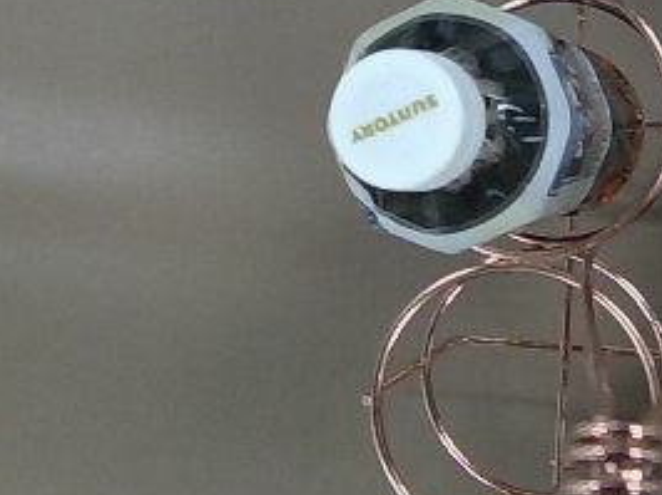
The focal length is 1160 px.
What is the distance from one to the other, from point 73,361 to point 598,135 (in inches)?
13.12

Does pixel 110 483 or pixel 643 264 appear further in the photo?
pixel 110 483

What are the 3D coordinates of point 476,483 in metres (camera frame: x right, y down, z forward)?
(0.065, 0.105, 0.527)

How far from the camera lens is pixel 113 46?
1.868ft

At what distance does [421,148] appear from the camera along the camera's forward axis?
28.3cm

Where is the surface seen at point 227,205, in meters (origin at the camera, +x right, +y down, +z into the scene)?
(-0.048, -0.020, 0.556)

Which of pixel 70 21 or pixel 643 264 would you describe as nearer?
pixel 643 264

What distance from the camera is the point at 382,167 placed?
288 mm

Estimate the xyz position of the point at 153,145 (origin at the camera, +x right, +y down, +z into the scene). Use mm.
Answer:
(-84, -49, 566)

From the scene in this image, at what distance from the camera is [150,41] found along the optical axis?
56.4 centimetres

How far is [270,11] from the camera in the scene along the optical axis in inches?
21.43

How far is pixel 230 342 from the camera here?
56.0 centimetres

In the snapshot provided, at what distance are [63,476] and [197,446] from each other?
0.230ft

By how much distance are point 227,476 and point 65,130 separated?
182mm

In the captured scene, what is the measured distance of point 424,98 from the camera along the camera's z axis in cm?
28.0

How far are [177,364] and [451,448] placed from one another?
139 mm

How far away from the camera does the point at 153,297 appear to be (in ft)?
1.872

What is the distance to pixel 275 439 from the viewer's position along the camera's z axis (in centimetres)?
55.6

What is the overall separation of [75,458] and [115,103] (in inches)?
6.72
